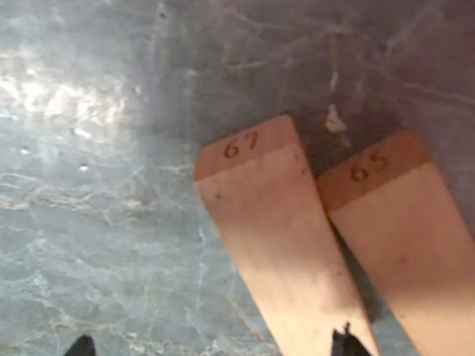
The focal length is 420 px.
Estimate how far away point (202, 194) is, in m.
0.094
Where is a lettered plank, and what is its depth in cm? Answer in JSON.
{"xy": [252, 176], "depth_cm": 9.2}
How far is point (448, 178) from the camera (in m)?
0.107
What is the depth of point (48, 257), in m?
0.124
